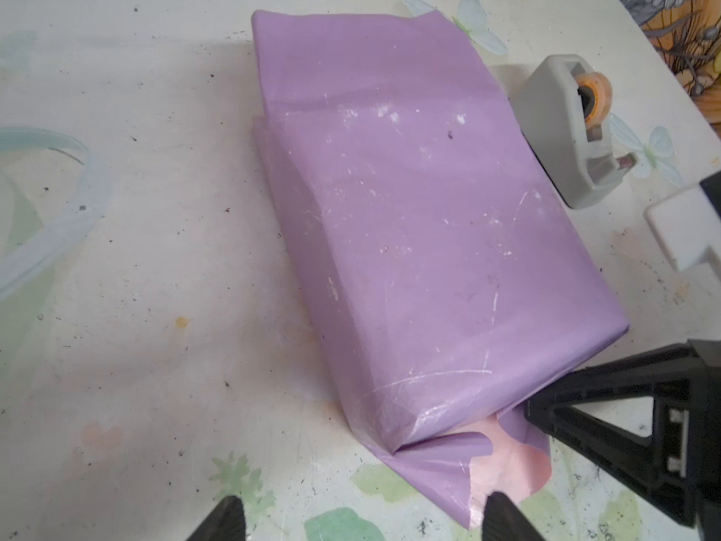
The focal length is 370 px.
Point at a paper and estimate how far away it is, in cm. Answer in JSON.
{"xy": [422, 245], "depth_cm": 16.0}
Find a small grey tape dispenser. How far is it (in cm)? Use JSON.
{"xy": [571, 136], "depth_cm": 31.0}
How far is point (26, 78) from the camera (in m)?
0.214
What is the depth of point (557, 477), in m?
0.234
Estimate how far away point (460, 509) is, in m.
0.193
